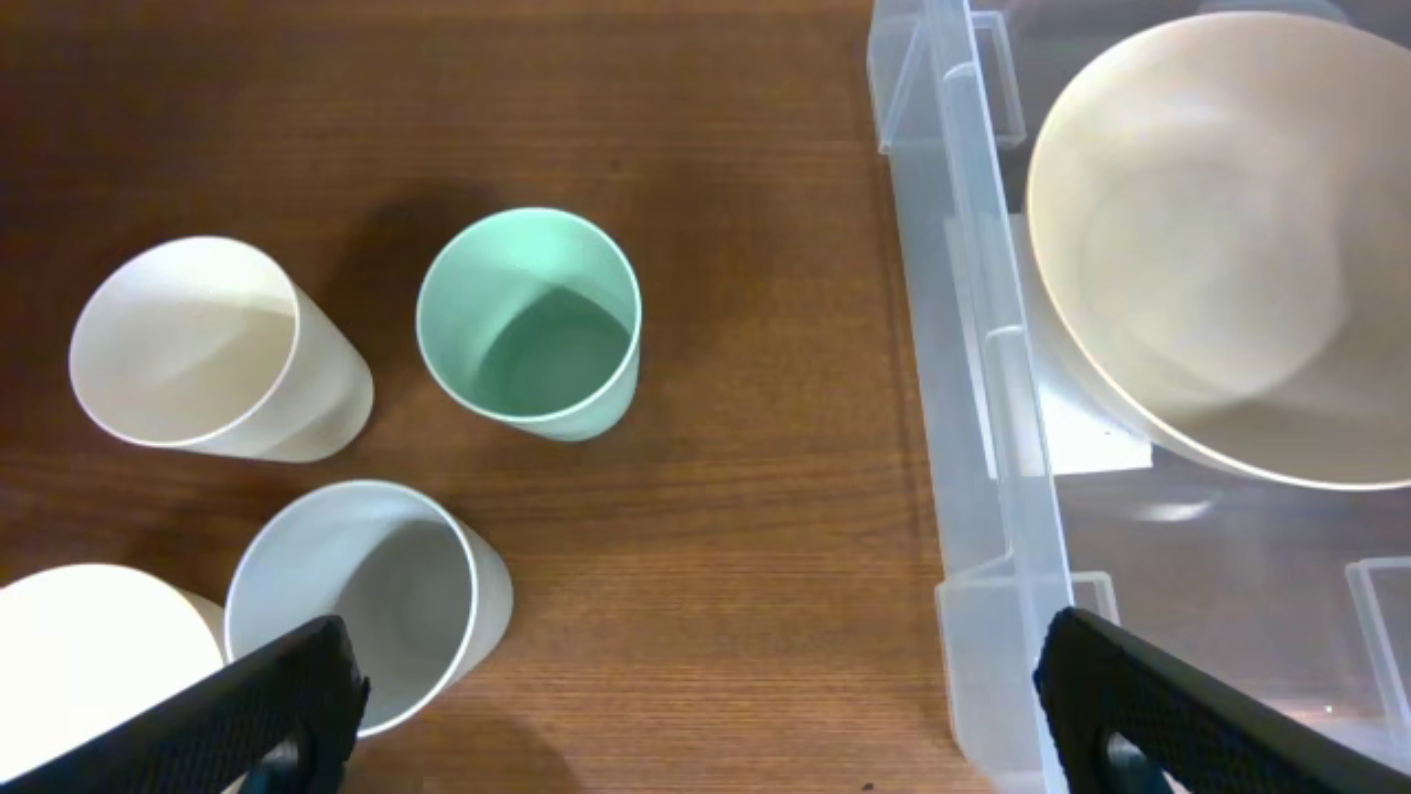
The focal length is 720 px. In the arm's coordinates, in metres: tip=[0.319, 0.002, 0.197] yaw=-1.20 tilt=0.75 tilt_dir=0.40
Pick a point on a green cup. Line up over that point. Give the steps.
Green cup: at (532, 296)
Where the gripper would land: (717, 628)
Error right in the image ≈ -0.079 m
Error up in the image ≈ 0.135 m
Image right, in the arm's axes = (cos(yaw), sin(yaw)) = (cos(-1.20), sin(-1.20)) = (0.362, -0.932)
Image up, in the arm's axes = (-sin(yaw), cos(yaw)) = (0.932, 0.362)
Move = error right × image right + error up × image up = -0.079 × (0.362, -0.932) + 0.135 × (0.932, 0.362) = (0.097, 0.122) m
Goal = tip + move = (0.319, 0.002) + (0.097, 0.122) = (0.416, 0.124) m
Length of the move = √(0.097² + 0.122²) = 0.156 m
Lined up to begin with (within 0.02 m)? 0.156 ≥ 0.02, so no
